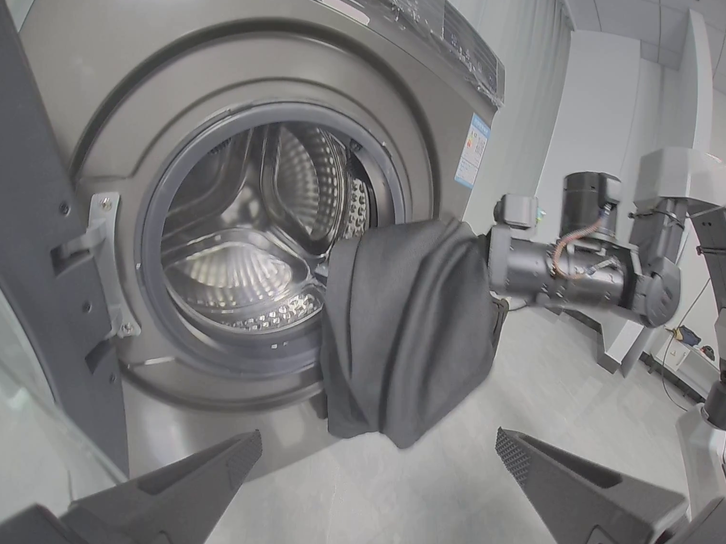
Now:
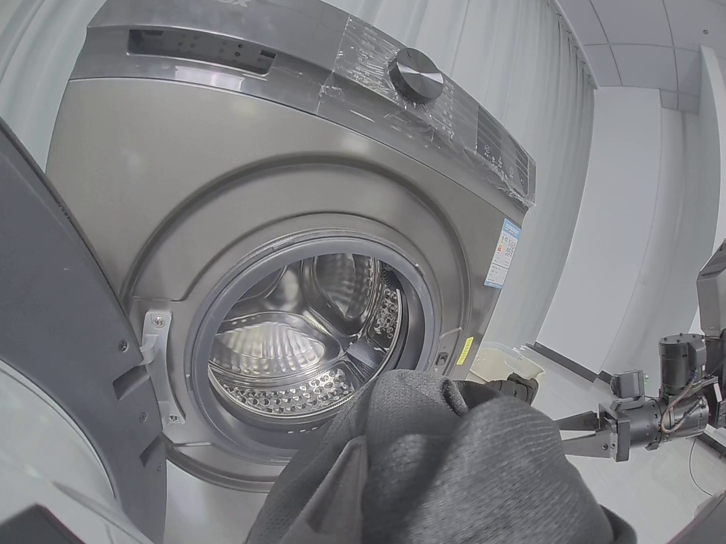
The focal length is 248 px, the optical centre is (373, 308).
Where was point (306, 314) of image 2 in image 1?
[270, 234]
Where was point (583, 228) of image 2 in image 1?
[552, 164]
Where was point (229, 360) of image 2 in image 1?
[193, 293]
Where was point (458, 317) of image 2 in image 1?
[429, 211]
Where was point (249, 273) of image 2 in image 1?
[203, 139]
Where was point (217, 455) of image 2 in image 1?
[184, 374]
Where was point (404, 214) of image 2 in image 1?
[369, 89]
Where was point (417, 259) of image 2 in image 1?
[384, 140]
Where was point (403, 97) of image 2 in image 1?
out of view
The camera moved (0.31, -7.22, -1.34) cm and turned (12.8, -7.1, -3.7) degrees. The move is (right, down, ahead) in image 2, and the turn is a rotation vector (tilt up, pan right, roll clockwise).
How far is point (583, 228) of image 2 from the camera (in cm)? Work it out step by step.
Same point in image 1: (552, 164)
Lens distortion: too large to triangulate
Depth ≈ 182.1 cm
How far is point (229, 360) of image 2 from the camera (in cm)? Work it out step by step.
Same point in image 1: (193, 293)
Lens distortion: too large to triangulate
Depth ≈ 50.3 cm
